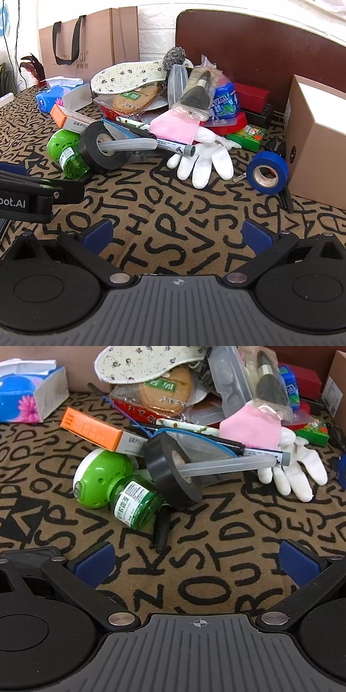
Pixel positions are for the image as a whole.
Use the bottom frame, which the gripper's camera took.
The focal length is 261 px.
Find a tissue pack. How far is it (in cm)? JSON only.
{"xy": [20, 394], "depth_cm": 29.6}
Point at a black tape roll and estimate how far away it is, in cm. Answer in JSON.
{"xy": [173, 470], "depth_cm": 22.4}
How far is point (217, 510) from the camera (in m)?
0.27
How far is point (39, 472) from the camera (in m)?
0.27
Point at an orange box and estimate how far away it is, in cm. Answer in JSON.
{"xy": [91, 429], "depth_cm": 20.7}
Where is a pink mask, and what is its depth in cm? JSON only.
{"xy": [250, 429], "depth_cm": 29.5}
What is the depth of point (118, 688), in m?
0.04
